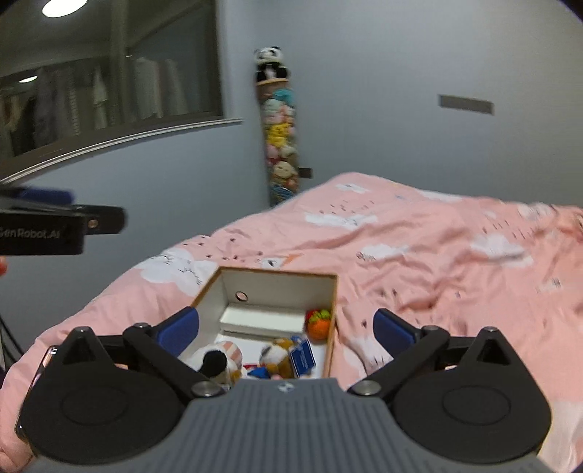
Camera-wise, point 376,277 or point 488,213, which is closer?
Point 376,277
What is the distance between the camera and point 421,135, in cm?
175.7 cm
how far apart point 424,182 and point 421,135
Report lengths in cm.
37.1 cm
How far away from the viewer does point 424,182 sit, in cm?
188.7 cm
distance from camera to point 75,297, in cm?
111.6 cm
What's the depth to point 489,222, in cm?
68.7 cm
